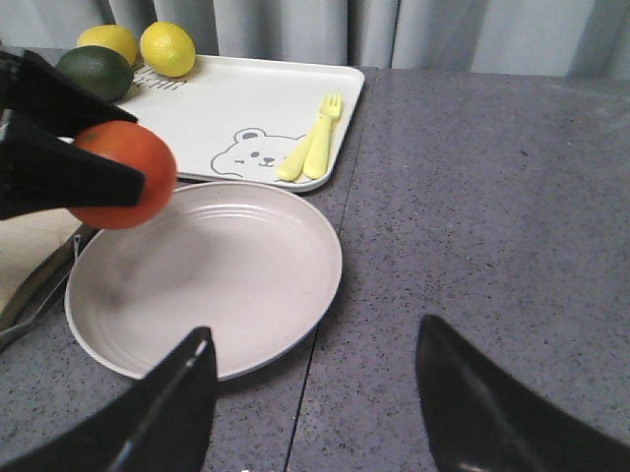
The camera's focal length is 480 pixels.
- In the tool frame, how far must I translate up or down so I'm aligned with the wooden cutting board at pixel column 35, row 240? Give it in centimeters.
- 7.8 cm down.
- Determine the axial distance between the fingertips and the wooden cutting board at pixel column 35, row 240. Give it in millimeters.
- 268 mm.
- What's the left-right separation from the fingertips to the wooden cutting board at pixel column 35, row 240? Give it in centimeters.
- 22.4 cm left.
